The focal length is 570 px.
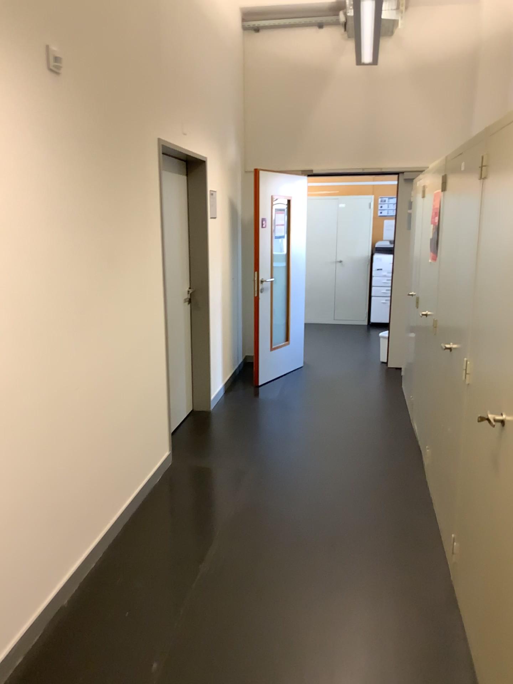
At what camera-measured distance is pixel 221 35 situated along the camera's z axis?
4.89 meters

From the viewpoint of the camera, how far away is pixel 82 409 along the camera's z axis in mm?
2496

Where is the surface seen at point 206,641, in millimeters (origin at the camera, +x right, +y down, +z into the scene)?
(-187, 1155, 2137)

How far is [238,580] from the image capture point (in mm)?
2496

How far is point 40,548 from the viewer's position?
86.3 inches

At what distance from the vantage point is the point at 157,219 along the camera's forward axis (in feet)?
11.2

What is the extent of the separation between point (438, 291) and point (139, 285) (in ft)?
5.19

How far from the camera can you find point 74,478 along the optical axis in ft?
8.05

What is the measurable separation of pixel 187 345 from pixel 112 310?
1.78m

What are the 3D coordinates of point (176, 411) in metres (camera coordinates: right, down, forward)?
(-0.62, 0.60, 4.44)

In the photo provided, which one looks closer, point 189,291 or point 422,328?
point 422,328

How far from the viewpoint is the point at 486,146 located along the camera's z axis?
7.13 ft

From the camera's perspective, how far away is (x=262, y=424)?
14.4 feet

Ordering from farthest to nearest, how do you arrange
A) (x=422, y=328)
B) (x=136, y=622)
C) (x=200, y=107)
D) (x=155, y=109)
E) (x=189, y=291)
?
(x=189, y=291) → (x=200, y=107) → (x=422, y=328) → (x=155, y=109) → (x=136, y=622)

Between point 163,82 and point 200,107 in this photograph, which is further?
point 200,107

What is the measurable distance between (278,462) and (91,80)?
2460 millimetres

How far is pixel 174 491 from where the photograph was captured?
10.9ft

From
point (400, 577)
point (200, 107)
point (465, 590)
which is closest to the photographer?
point (465, 590)

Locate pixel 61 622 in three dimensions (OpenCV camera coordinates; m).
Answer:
(-0.76, 1.13, 2.23)

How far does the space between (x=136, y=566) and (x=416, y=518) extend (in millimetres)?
1460

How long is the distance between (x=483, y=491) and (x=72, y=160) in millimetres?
2022

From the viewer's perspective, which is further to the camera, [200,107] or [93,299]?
[200,107]

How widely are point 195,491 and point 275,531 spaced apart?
63 centimetres
